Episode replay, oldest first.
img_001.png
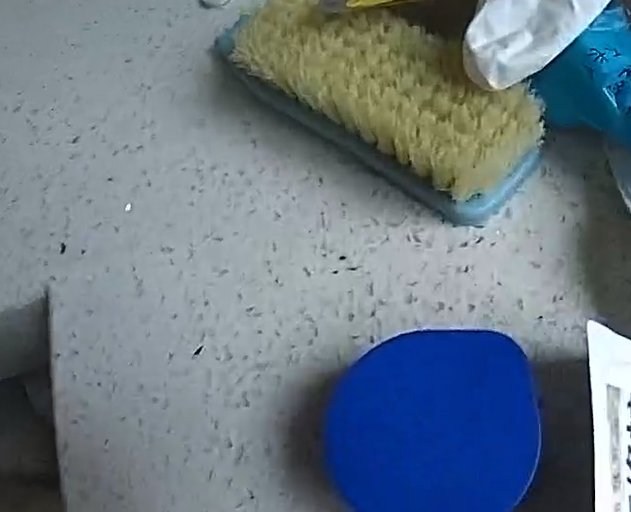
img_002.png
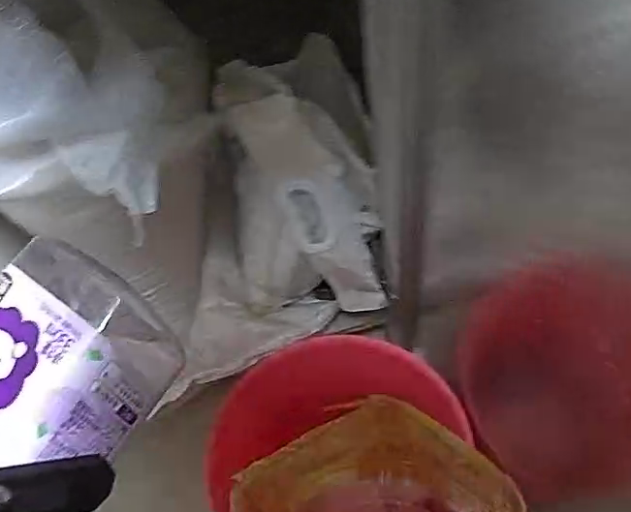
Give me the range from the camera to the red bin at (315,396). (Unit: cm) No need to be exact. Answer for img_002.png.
56
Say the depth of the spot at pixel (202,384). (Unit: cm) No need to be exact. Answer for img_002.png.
69
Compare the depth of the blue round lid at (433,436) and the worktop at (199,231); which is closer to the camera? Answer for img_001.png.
blue round lid
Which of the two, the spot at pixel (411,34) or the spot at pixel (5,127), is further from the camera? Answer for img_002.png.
spot at pixel (5,127)
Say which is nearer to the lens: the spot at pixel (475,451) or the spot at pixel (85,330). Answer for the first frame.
spot at pixel (475,451)
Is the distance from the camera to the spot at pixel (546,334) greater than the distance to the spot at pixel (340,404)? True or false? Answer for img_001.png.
true
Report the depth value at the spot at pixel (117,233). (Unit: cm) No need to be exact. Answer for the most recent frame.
49
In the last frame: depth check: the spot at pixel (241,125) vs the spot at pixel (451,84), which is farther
spot at pixel (241,125)
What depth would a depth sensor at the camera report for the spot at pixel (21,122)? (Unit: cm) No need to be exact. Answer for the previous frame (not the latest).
23
